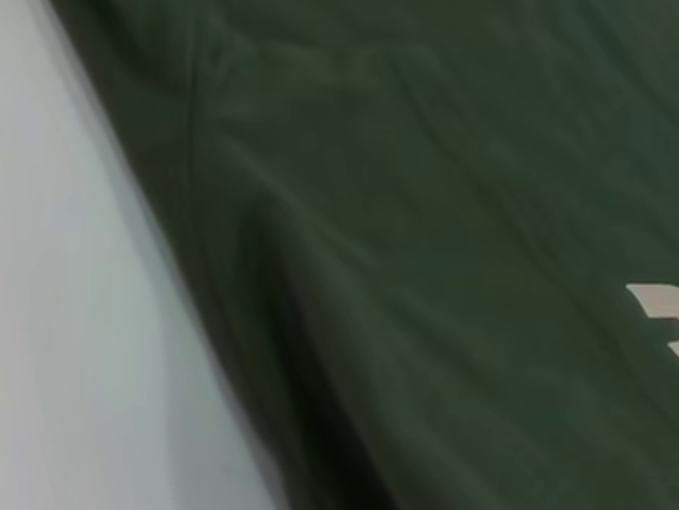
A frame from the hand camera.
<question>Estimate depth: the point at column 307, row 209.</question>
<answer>about 27.4 cm</answer>
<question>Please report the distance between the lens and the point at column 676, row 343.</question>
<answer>about 32.3 cm</answer>
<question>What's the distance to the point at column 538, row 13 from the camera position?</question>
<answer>about 40.0 cm</answer>
